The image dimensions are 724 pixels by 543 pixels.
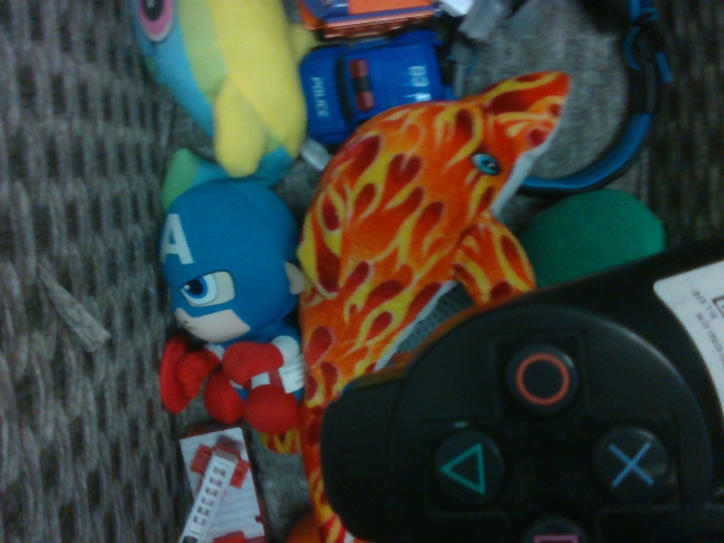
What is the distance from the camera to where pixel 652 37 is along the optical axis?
0.40 meters

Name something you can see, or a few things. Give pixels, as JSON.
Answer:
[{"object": "blue police car", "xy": [373, 74]}, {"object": "green ball", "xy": [594, 232]}, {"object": "blue superhero plush", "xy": [221, 284]}, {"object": "orange flame-patterned plush fish", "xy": [419, 216]}, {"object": "gamepad", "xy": [532, 424]}]

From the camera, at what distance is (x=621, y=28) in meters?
0.40

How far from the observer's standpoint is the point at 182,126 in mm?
418
